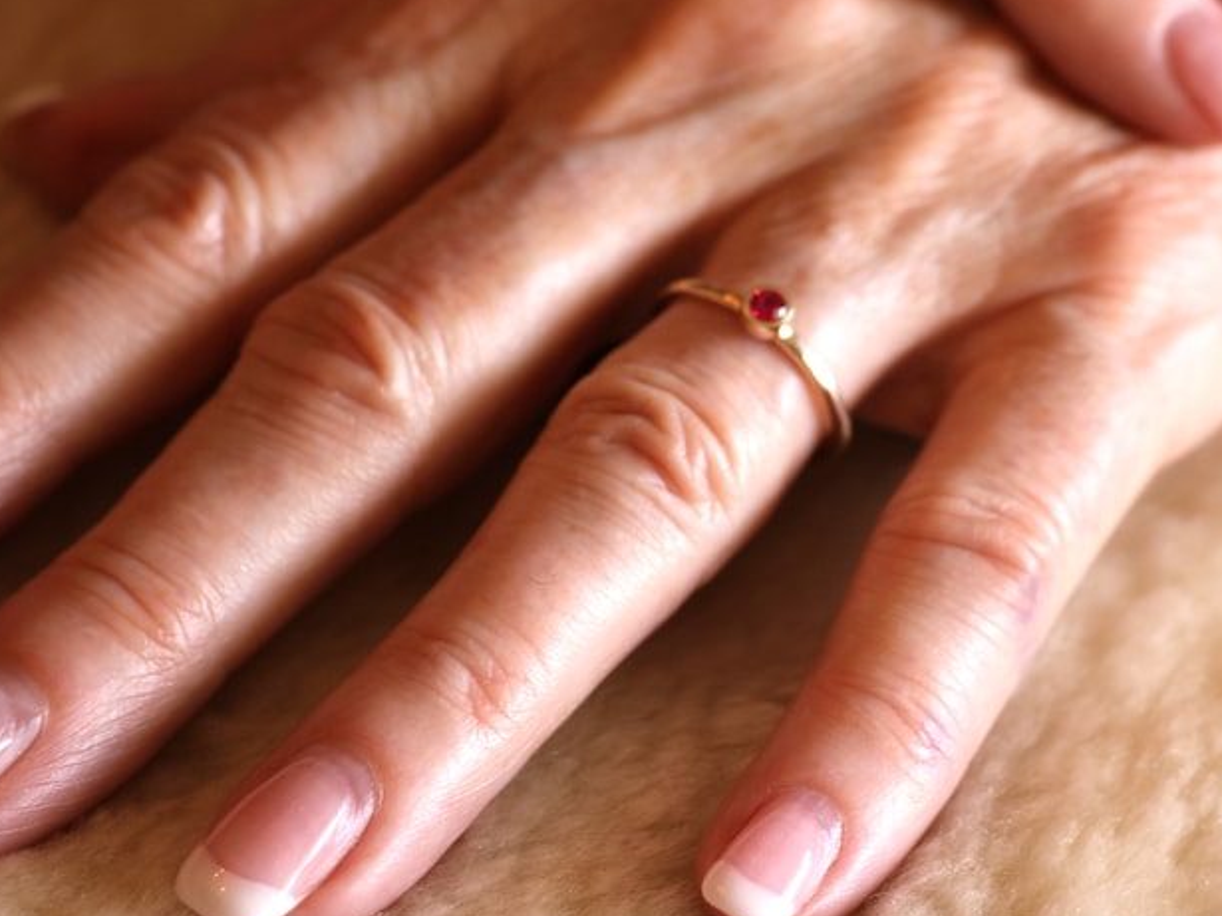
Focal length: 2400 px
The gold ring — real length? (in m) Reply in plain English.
The longest measurement of the gold ring is around 0.018m.
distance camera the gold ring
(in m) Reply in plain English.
From the viewpoint of this photo, the gold ring is 0.201m away.
